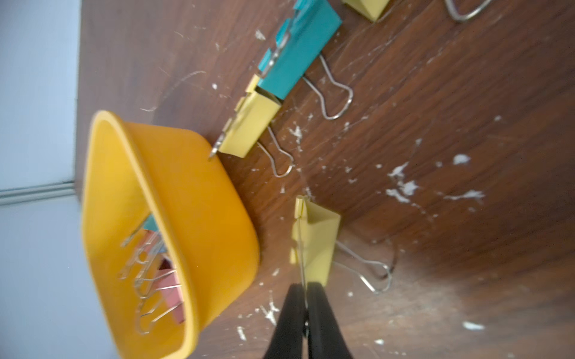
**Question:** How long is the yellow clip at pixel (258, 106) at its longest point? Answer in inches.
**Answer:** 2.0 inches

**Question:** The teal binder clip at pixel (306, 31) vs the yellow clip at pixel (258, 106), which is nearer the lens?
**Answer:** The teal binder clip

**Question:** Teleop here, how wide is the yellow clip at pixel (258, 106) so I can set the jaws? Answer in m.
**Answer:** 0.022 meters

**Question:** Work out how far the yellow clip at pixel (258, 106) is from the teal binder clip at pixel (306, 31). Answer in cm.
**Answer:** 4.7 centimeters

